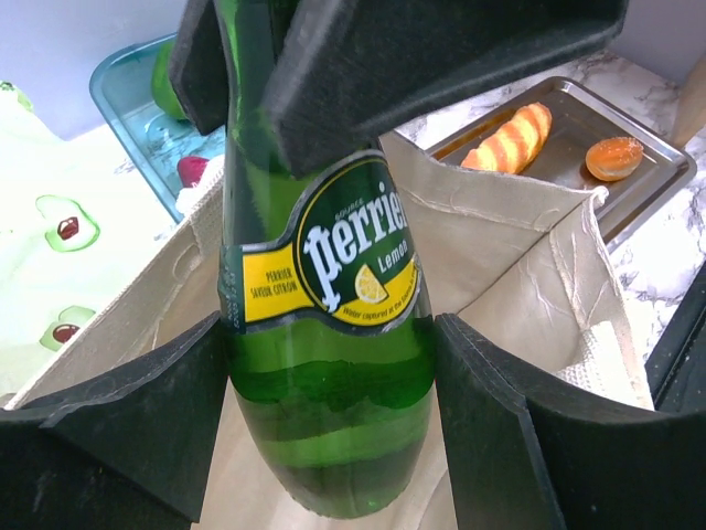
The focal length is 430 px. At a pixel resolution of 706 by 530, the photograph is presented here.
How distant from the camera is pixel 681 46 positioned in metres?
0.70

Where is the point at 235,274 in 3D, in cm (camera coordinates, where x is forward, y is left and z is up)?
(10.5, 2.9, -0.1)

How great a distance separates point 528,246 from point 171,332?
0.585ft

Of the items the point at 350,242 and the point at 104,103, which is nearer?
the point at 350,242

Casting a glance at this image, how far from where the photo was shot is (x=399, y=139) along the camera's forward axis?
0.19 metres

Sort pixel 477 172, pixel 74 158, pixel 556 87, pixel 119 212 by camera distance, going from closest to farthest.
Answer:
pixel 477 172, pixel 119 212, pixel 74 158, pixel 556 87

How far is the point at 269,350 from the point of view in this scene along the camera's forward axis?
108 mm

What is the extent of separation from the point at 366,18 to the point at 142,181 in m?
0.56

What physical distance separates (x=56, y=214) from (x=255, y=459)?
10.48 inches

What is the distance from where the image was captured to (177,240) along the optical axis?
0.15m

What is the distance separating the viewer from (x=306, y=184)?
96 mm

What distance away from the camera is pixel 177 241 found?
148 mm

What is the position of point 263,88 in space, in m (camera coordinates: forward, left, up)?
(0.092, 0.020, 0.039)

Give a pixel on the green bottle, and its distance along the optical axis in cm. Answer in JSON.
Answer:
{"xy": [342, 254], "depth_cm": 10.1}

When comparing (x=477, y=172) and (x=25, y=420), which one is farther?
(x=477, y=172)

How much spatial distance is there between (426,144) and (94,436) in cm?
59.8

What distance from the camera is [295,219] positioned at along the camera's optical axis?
0.10 m

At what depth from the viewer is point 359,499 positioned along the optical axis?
5.31 inches
